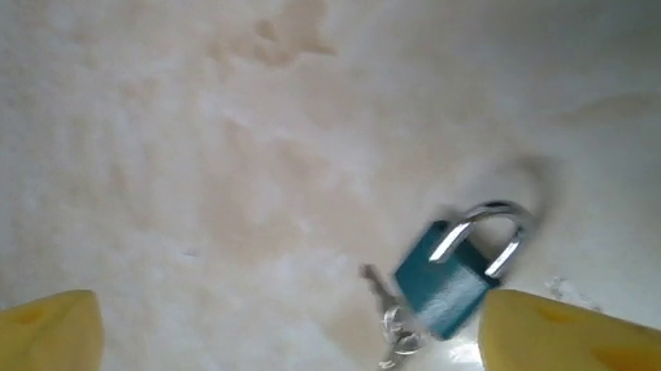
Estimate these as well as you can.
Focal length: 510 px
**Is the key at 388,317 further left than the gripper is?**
No.

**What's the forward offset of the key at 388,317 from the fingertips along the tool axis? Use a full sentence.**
In the gripper's forward direction, the gap from the tips to the key at 388,317 measures 5.5 cm.

